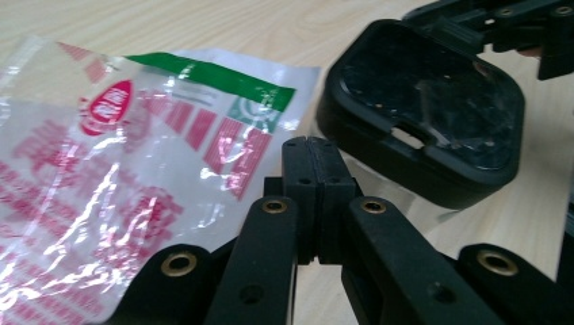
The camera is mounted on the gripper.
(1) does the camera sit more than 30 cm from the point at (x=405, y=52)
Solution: No
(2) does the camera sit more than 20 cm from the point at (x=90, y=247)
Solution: No
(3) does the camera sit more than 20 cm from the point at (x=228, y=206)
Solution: No
